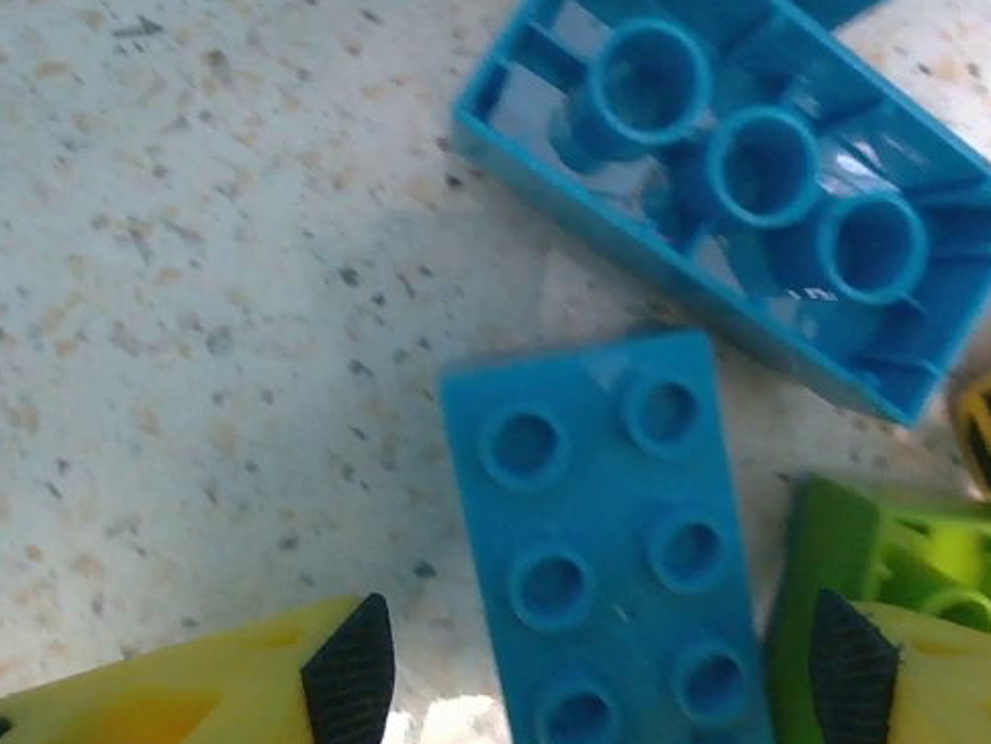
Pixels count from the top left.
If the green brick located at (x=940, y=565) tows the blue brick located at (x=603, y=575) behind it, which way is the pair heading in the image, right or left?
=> right
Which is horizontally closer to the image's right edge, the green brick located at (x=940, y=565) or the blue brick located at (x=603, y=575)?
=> the green brick
